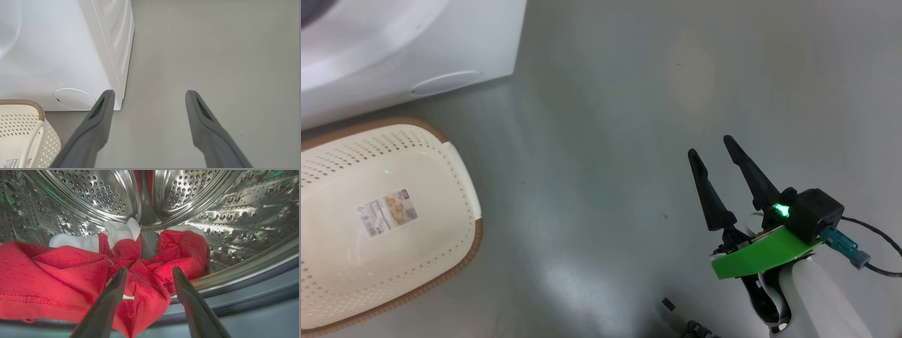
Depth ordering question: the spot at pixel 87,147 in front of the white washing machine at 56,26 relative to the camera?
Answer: Yes.
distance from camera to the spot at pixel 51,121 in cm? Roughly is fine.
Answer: 52 cm.
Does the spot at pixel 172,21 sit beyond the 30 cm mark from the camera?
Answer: Yes.
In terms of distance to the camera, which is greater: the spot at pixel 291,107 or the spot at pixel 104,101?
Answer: The spot at pixel 291,107.
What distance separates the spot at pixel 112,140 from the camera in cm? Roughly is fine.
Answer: 48 cm.
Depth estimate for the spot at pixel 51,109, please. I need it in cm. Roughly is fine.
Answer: 51 cm.
